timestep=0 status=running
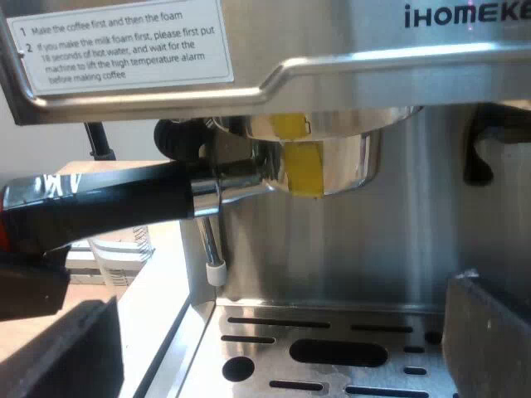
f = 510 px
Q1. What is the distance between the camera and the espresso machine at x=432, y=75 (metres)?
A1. 0.145 m

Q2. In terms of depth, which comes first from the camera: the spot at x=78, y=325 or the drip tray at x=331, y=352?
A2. the spot at x=78, y=325

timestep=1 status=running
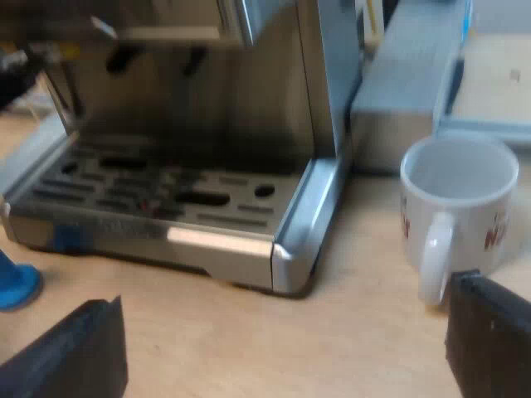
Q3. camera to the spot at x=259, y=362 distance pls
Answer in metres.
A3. 0.392 m

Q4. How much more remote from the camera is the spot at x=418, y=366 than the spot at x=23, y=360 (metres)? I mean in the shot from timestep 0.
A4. 0.207 m

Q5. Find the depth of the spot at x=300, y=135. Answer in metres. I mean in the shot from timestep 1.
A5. 0.472 m

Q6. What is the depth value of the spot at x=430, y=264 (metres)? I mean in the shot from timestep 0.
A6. 0.305 m

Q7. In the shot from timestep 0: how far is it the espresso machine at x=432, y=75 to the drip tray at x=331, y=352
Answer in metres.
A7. 0.198 m

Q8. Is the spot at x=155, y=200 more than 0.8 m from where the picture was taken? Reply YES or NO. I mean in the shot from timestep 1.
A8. NO

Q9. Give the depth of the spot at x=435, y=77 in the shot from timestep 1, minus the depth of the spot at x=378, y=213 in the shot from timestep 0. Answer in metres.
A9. 0.202 m

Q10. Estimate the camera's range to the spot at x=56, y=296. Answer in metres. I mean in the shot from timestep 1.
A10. 0.480 m

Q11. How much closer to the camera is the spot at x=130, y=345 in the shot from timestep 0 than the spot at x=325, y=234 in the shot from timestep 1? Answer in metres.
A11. 0.149 m

